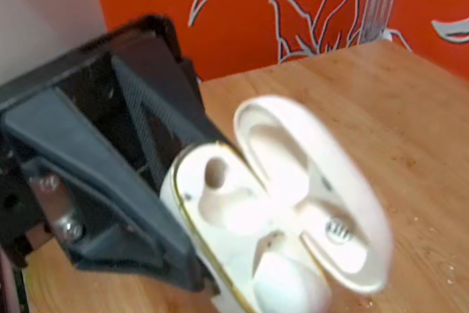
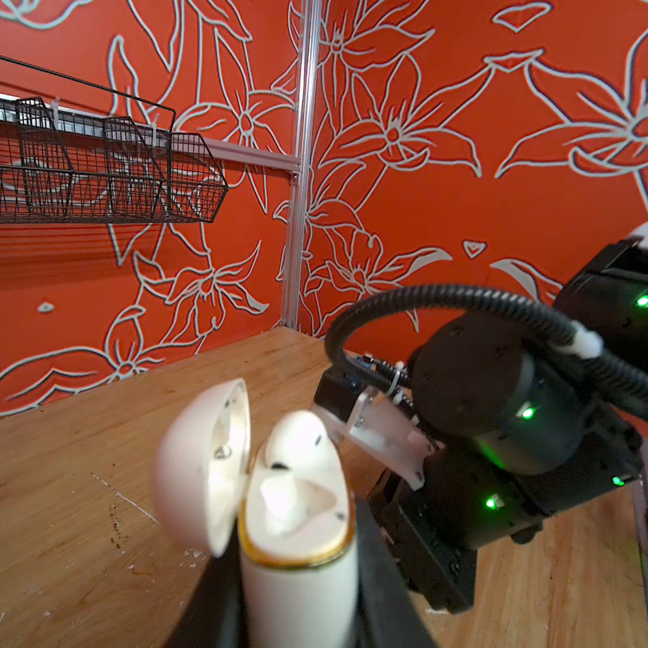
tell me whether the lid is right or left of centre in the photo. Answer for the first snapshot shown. right
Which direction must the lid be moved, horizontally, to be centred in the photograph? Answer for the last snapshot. right
